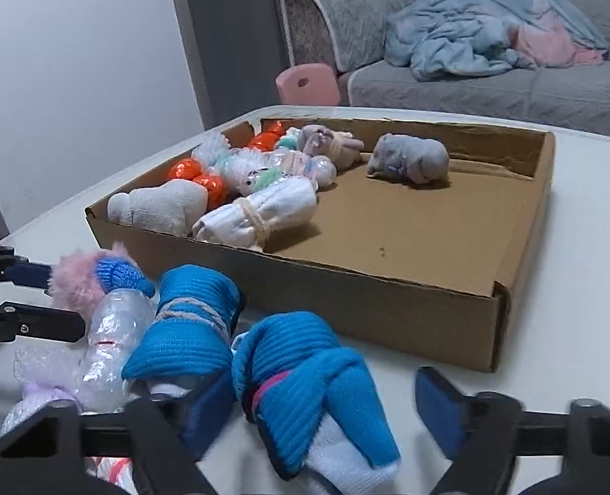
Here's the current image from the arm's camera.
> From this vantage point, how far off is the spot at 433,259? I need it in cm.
Approx. 26.8 centimeters.
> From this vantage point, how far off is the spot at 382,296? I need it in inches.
Approx. 7.6 inches.
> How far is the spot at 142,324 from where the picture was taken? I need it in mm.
Approx. 224 millimeters.
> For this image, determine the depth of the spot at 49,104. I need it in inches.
Approx. 46.2 inches.
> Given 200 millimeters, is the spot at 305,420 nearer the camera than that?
Yes.
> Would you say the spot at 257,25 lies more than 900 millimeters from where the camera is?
Yes.
